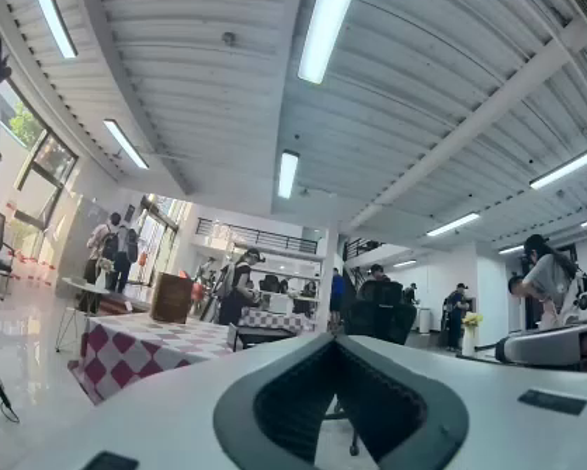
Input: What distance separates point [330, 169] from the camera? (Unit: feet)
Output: 10.3 ft
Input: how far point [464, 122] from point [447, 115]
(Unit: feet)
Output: 0.7 ft
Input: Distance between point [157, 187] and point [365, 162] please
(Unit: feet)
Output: 14.9 ft
